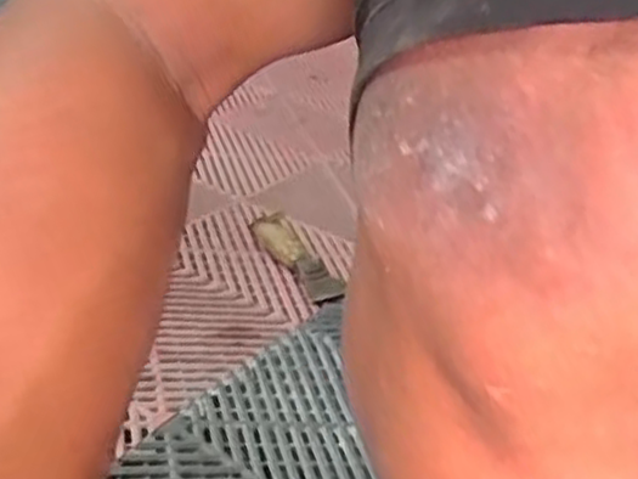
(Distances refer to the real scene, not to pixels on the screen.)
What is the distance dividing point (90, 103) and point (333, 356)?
605mm

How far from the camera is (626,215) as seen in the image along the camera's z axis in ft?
0.413

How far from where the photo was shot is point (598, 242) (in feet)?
0.423

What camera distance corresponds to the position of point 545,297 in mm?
137

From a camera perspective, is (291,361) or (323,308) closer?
(291,361)

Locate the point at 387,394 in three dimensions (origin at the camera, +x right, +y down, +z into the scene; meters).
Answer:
(0.014, 0.033, 0.192)

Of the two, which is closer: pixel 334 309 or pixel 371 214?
pixel 371 214

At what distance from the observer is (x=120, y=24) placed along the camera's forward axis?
24.1cm

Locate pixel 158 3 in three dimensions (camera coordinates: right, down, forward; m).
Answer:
(-0.045, -0.066, 0.243)

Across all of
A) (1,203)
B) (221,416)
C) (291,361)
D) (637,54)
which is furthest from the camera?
(291,361)

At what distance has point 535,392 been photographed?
0.487ft

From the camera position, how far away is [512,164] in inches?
5.29

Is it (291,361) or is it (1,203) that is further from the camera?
(291,361)

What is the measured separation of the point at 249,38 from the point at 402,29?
10.5 cm

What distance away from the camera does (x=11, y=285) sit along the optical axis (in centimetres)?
20.1

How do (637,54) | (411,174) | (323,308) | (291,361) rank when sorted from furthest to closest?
(323,308) > (291,361) > (411,174) > (637,54)

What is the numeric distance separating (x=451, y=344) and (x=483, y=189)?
0.101 ft

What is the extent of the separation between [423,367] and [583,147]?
6.0 cm

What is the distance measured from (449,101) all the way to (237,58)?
0.401ft

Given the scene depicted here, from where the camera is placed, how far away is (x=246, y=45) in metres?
0.245

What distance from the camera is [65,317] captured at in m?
0.204

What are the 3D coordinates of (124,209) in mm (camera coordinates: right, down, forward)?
(-51, -8, 226)
